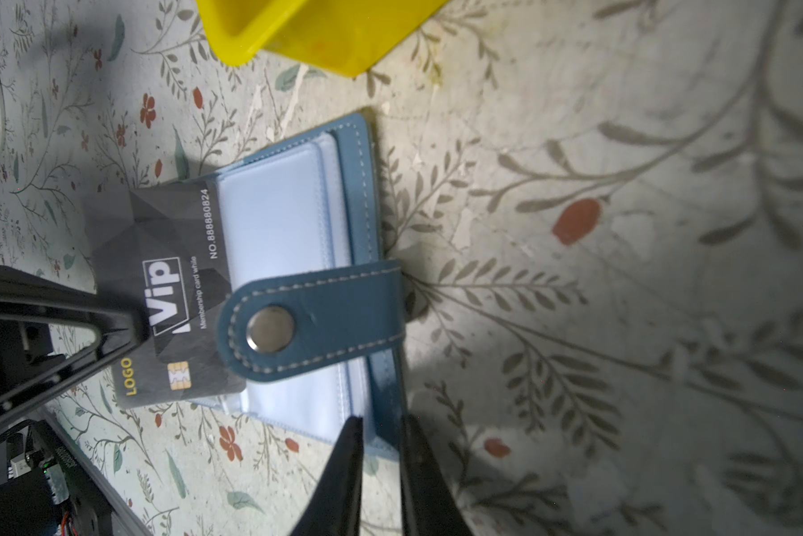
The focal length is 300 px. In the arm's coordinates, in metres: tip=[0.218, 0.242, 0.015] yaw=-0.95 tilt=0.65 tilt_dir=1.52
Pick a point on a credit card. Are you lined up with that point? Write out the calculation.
Credit card: pixel (172, 259)
Where the gripper would land if lowered vertically: (388, 431)
Offset right in the picture ≈ -0.094 m
Offset up in the picture ≈ 0.049 m
Picture right, in the arm's axes = (cos(yaw), sin(yaw)) = (cos(-0.95), sin(-0.95)) = (0.582, -0.813)
Picture up, in the arm's axes = (-sin(yaw), cos(yaw)) = (0.813, 0.582)
Move = offset right × picture right + offset up × picture up = -0.094 × (0.582, -0.813) + 0.049 × (0.813, 0.582) = (-0.015, 0.105) m
Target = tip + move = (0.218, 0.242) + (-0.015, 0.105) = (0.203, 0.347) m
Length of the move = √((-0.015)² + 0.105²) = 0.106 m
Lined up (within 0.02 m)? 0.106 ≥ 0.02, so no
